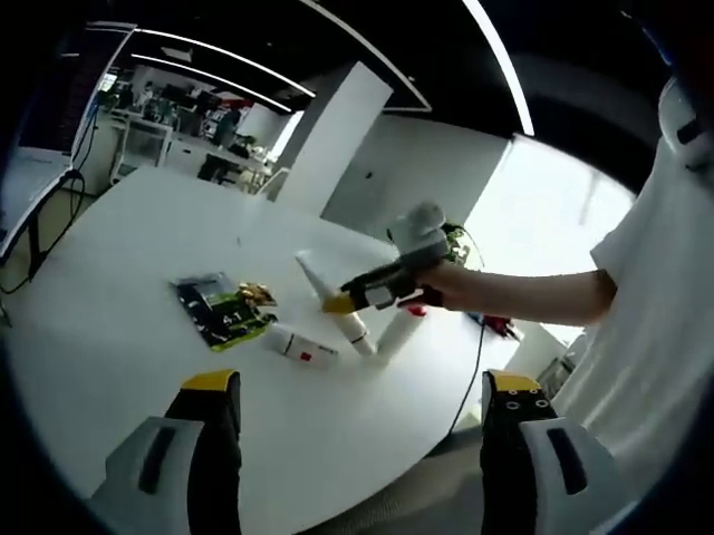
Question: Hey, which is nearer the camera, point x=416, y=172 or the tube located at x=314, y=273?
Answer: the tube located at x=314, y=273

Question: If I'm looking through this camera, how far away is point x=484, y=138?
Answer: about 2.43 meters

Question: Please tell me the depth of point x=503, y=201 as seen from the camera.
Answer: about 2.28 meters

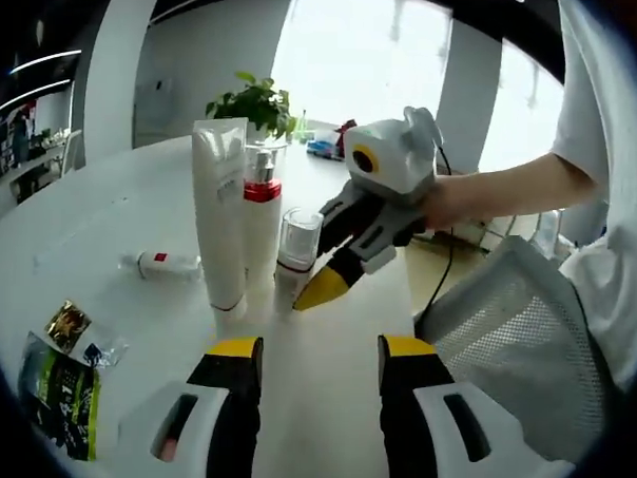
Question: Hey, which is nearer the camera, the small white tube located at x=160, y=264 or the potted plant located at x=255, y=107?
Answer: the small white tube

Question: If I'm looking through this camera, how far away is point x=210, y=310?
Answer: about 0.21 meters

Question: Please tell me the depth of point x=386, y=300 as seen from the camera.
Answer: about 0.28 meters

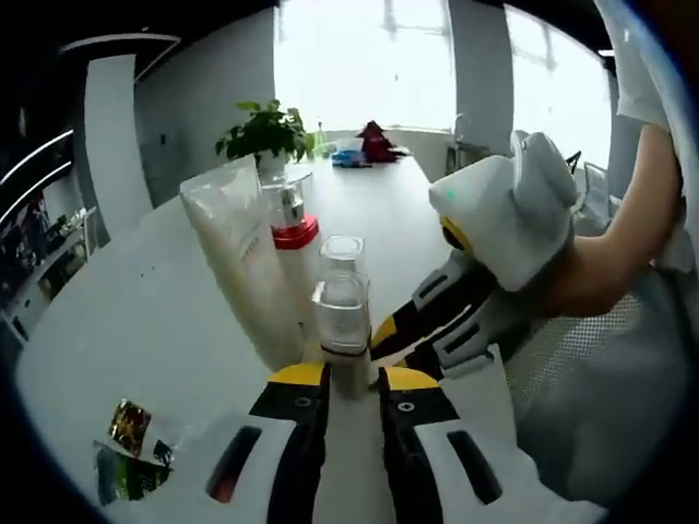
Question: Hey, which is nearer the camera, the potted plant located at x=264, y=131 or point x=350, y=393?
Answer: point x=350, y=393

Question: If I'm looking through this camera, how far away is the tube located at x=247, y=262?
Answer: about 0.10 meters

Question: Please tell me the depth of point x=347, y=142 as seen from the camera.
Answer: about 0.94 meters

